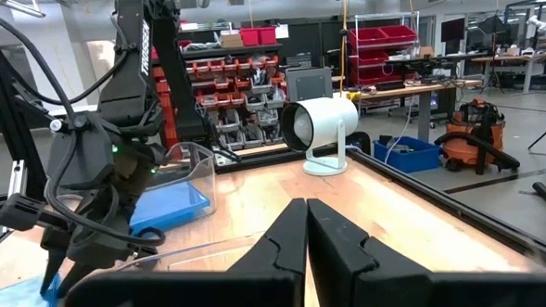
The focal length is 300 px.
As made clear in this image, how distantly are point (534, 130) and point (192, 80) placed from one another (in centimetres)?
371.8

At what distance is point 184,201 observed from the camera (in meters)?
0.53

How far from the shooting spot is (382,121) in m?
3.58

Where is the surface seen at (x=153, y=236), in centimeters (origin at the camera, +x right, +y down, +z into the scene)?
(-19.0, 13.3, 47.8)

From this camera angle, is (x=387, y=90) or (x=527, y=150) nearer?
(x=387, y=90)

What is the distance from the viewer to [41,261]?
448mm

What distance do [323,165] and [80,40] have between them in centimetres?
483.2

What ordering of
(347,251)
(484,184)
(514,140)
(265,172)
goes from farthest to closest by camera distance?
(514,140)
(484,184)
(265,172)
(347,251)

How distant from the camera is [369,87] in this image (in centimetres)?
255.5

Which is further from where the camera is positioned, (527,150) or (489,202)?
(527,150)

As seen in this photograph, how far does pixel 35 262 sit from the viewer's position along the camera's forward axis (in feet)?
1.46

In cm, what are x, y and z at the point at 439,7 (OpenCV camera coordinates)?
(251.0, -218.9, 446.5)

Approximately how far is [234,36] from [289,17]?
8.434 ft

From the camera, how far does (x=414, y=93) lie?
97.78 inches

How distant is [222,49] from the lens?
213.8cm

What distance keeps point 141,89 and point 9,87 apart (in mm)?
401

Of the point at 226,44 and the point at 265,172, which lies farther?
the point at 226,44

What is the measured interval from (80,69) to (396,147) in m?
4.37

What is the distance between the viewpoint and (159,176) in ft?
2.29

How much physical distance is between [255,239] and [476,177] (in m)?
2.56

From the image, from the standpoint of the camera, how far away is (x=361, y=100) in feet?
7.86

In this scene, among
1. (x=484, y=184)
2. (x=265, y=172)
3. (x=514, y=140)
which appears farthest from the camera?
(x=514, y=140)

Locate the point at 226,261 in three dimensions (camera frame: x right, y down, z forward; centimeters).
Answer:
(-6.1, 14.2, 39.5)
